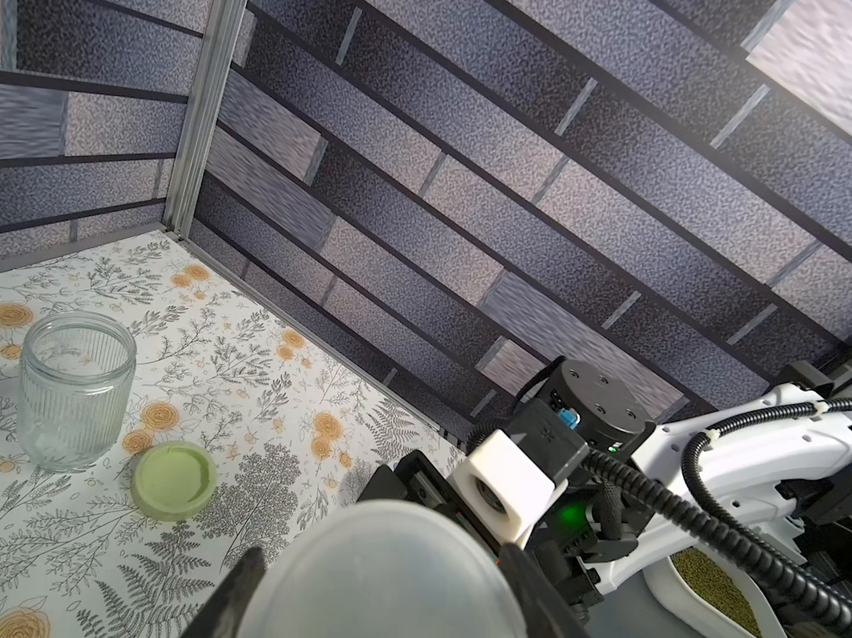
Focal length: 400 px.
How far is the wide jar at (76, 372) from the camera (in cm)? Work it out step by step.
Real span ≈ 13.8 cm
Edges: (72, 470), (80, 311)
Apparent span = √((80 - 72)² + (470 - 311)²) = 159 px
Distance = focal length · real span / apparent span = 400 · 13.8 / 159 = 34.7 cm
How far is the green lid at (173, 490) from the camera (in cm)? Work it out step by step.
Real span ≈ 8.0 cm
Edges: (173, 441), (173, 520)
Apparent span = 520 - 441 = 79 px
Distance = focal length · real span / apparent span = 400 · 8.0 / 79 = 40.5 cm
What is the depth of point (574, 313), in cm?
64.0
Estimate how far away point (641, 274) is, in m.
0.590
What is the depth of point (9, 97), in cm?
44.6
